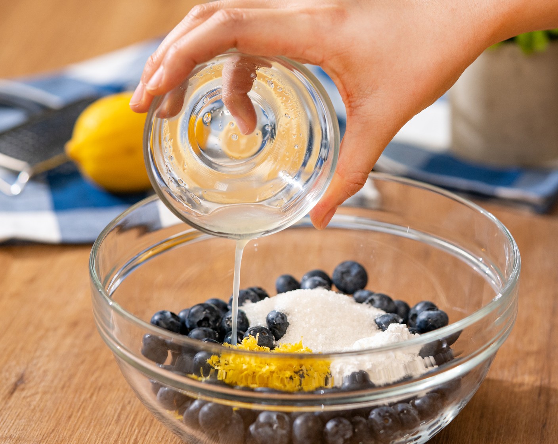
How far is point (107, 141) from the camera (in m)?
0.974
